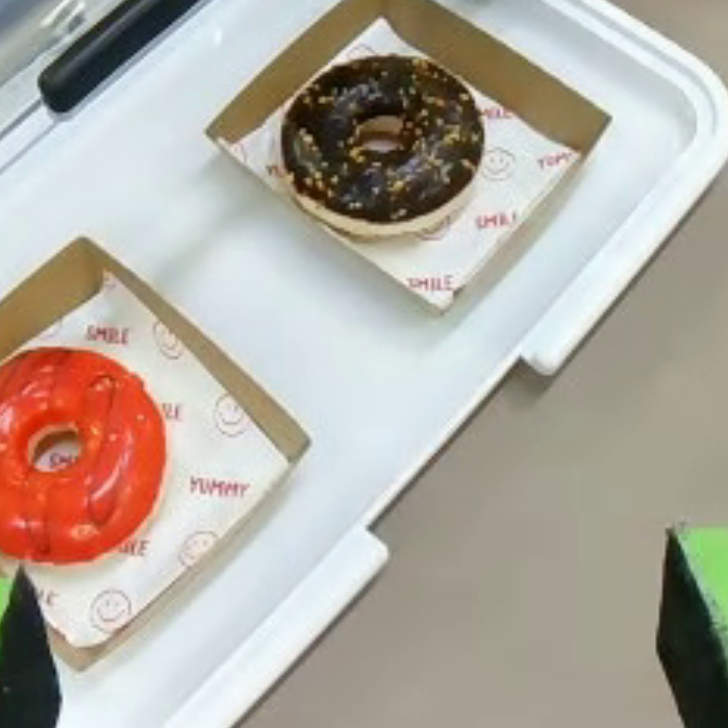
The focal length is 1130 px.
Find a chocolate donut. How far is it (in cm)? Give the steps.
Position in the image: (379, 139)
Edge pixels: (282, 146), (482, 146)
Size in pixels = 482 - 282 = 200 px
Physical size ≈ 9.0 cm
Depth = focal length * physical size / size in pixels = 1130 * 9.0 / 200 = 50.9 cm
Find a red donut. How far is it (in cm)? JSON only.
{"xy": [54, 395], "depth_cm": 44.8}
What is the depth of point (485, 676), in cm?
42.5
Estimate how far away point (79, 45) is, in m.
0.330
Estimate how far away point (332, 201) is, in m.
0.496
